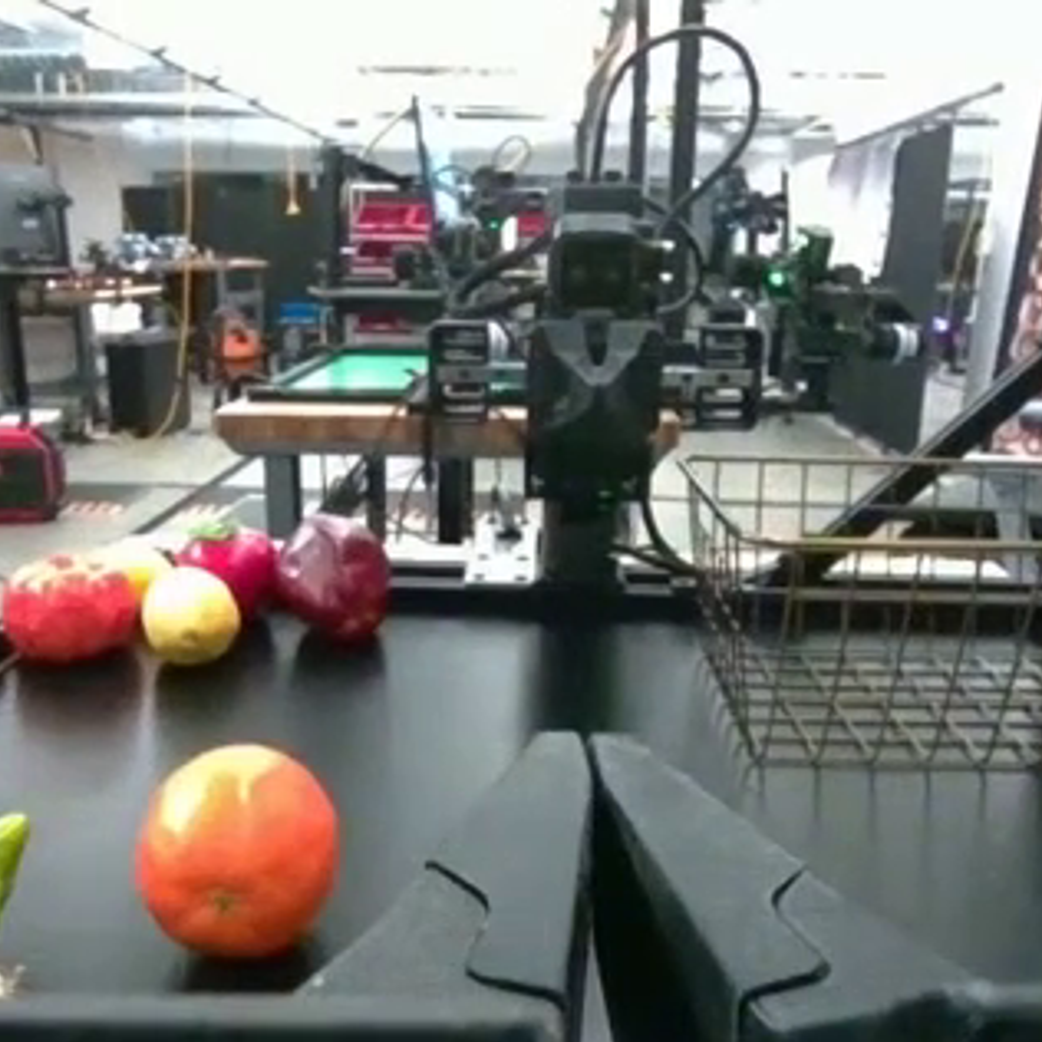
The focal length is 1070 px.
The yellow fruit near [186, 611] is at a depth of 64.6 cm.
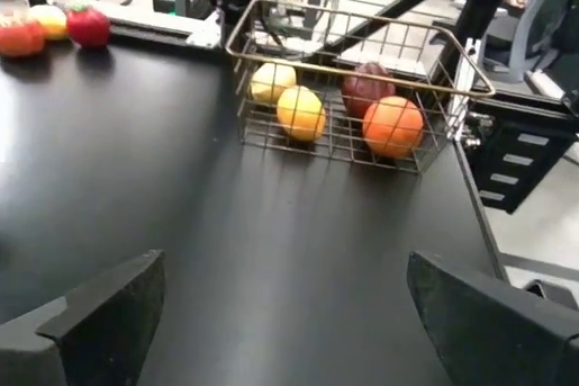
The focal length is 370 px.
The orange-yellow fruit near [392, 118] is at a depth of 43.2 cm.
